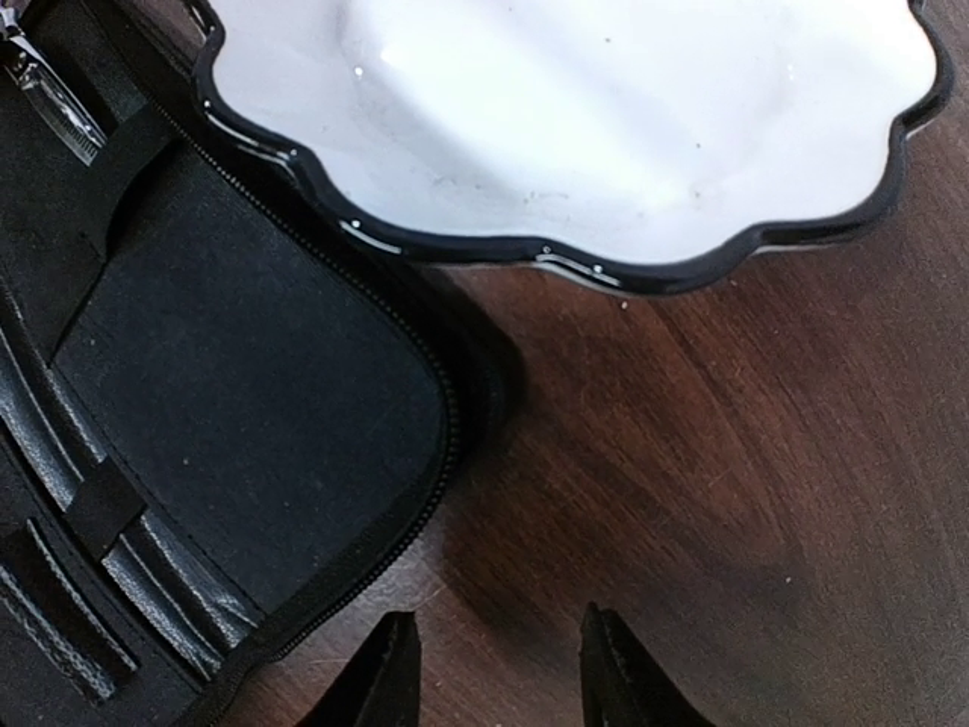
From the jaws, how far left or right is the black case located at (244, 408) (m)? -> left by 0.057 m
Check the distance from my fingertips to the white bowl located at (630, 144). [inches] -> about 4.0 in
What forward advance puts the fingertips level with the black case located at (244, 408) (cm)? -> about 3.0 cm
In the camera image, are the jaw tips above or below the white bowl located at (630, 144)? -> below
